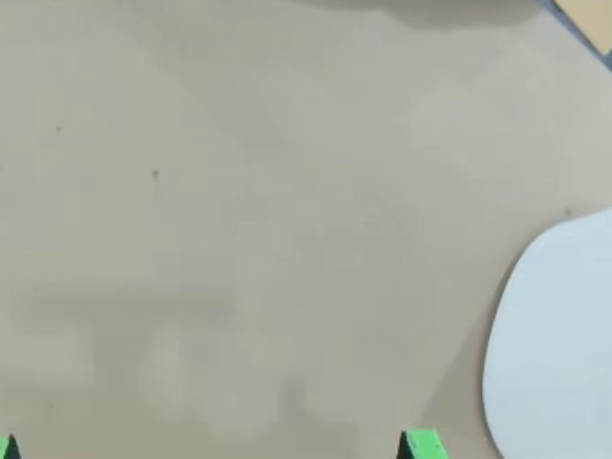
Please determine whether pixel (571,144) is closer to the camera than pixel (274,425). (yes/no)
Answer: No.
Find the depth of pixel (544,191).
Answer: 11.9 inches.
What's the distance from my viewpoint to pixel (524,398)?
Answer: 9.6 inches.
